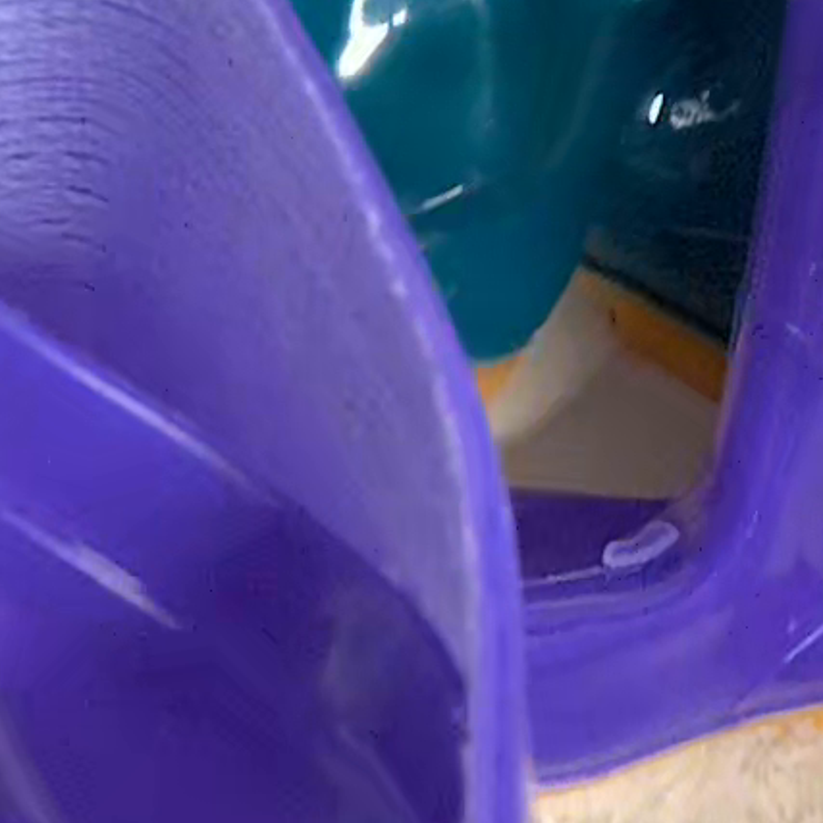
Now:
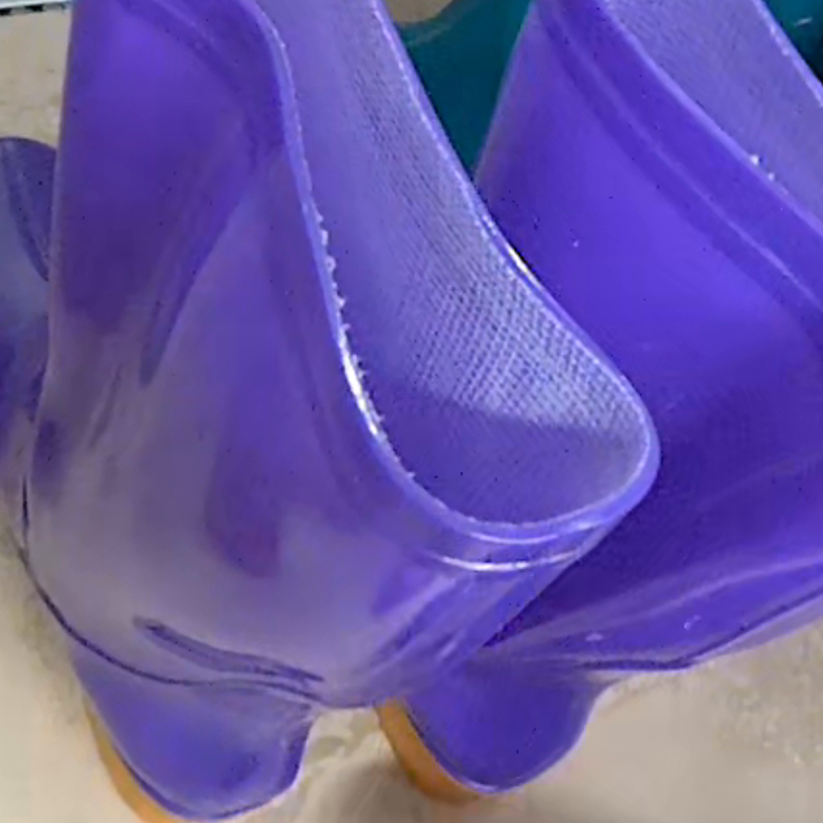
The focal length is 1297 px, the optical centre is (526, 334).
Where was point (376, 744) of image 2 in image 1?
out of view
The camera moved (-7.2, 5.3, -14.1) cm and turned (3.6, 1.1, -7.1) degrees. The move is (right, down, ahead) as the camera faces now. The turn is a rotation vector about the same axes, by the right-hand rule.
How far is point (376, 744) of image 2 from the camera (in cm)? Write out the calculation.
Same point in image 1: out of view, so can't triangulate
Estimated depth ≈ 45.0 cm
